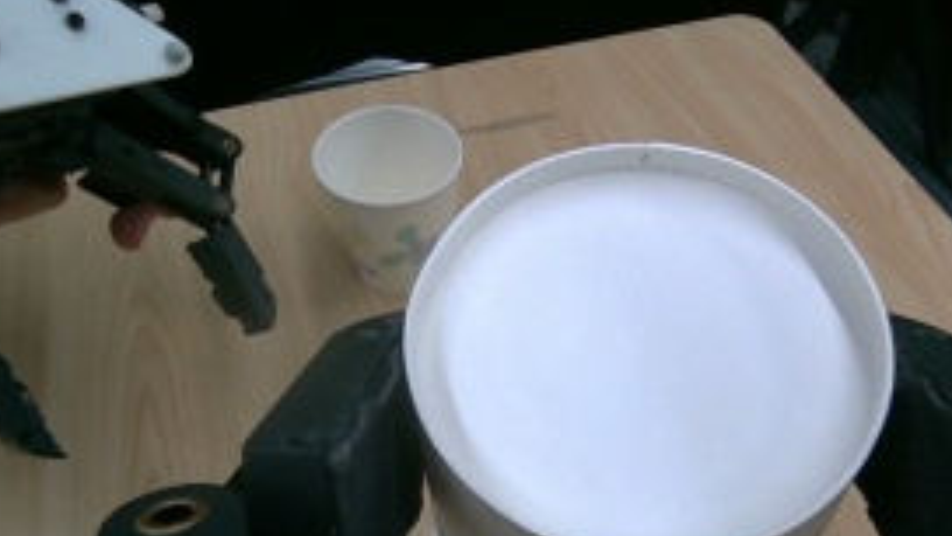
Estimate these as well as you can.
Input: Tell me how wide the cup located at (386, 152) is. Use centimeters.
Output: My estimate is 5.9 centimeters.
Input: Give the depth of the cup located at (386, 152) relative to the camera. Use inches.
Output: 15.9 inches.
